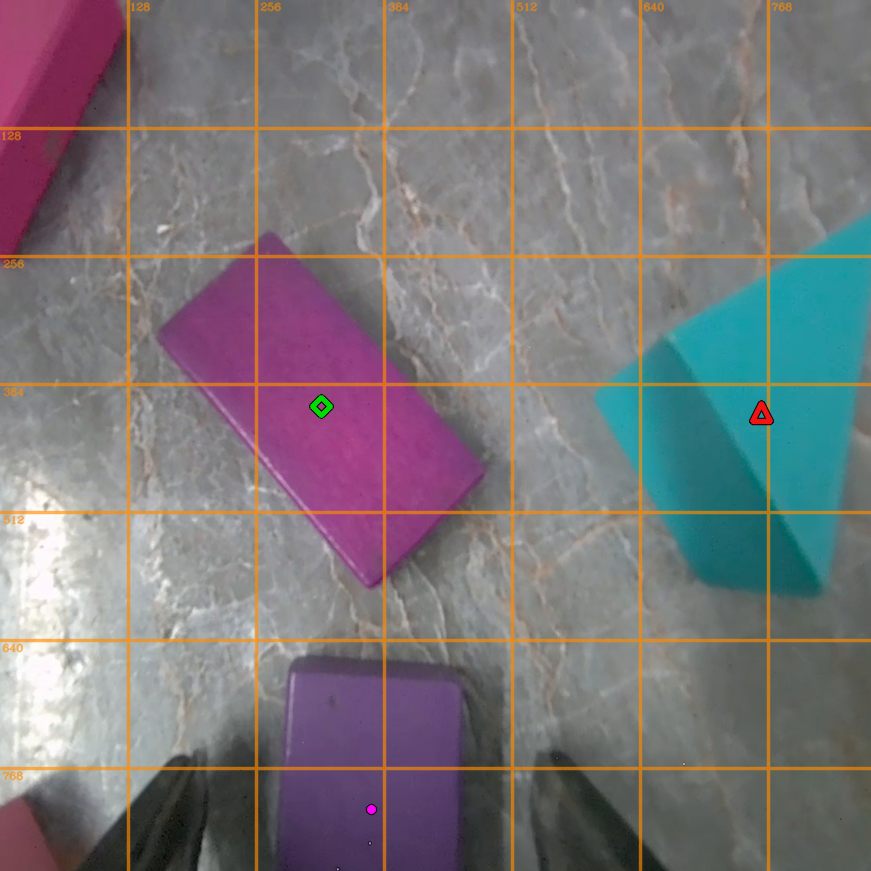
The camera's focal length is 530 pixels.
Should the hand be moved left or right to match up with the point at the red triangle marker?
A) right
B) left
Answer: A) right
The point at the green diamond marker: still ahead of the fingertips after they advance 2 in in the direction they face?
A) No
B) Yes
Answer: A) No
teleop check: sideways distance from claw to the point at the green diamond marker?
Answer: 0.4 in left
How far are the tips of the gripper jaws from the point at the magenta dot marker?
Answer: 0.4 in
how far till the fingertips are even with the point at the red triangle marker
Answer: 0.5 in
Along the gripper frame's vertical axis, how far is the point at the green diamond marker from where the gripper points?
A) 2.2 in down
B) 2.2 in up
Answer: B) 2.2 in up
